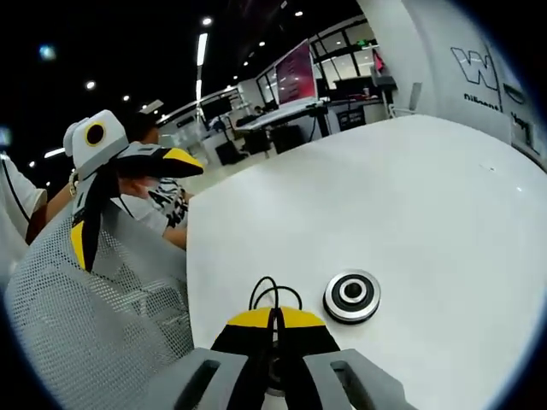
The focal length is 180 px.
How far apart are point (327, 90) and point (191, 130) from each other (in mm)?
3061

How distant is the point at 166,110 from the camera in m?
3.401

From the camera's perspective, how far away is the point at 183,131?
3.476 metres

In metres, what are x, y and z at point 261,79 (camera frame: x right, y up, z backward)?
(-0.368, 3.514, -3.605)

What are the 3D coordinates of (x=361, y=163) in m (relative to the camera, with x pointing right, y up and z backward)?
(0.160, 0.101, -0.303)

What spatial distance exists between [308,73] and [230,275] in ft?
1.931

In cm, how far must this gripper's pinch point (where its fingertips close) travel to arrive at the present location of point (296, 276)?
4.2

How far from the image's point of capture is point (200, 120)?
352.1cm

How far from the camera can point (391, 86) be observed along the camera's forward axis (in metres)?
1.388

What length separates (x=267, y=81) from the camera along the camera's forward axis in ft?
11.771

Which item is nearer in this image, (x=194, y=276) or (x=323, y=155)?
(x=194, y=276)

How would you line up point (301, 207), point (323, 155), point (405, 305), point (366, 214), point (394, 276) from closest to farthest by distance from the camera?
point (405, 305), point (394, 276), point (366, 214), point (301, 207), point (323, 155)

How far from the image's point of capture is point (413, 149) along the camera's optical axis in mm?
295

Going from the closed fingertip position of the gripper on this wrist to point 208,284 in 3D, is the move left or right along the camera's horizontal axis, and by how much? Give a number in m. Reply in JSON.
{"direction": "left", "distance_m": 0.079}

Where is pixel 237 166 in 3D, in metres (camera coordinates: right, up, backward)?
(-0.618, 0.812, -2.792)

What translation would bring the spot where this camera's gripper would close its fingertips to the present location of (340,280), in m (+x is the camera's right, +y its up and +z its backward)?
(0.046, 0.013, -0.001)

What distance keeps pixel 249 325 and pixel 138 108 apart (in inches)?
184.85

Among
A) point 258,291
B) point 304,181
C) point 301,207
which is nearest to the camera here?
point 258,291

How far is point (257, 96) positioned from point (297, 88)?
13.924ft

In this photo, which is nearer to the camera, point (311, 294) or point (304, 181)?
point (311, 294)

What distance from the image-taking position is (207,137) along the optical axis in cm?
314.9

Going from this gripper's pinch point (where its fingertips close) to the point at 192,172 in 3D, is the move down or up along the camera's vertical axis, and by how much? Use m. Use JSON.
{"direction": "up", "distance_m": 0.104}

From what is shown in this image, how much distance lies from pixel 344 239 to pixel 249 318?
0.430 ft

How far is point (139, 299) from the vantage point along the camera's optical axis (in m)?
0.145

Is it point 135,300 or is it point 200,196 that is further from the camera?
point 200,196

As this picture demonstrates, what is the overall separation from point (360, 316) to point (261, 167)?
39.4 centimetres

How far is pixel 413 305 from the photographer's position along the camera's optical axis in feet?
0.327
